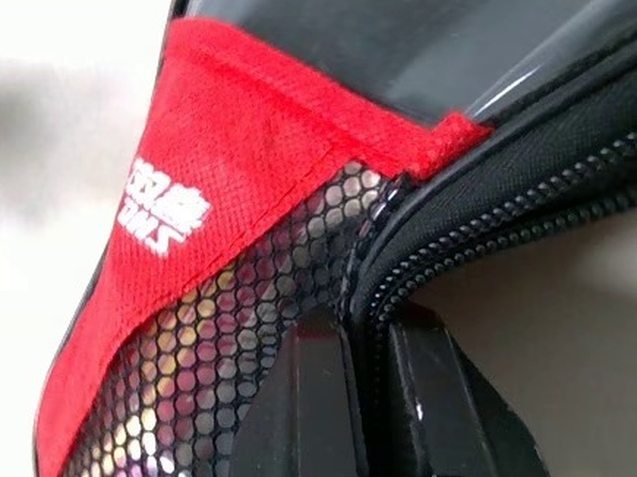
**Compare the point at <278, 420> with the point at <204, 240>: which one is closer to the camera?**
point at <278, 420>

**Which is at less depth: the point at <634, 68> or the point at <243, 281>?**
point at <634, 68>

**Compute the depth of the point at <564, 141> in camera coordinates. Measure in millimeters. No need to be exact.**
70

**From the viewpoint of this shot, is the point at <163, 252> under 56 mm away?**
no

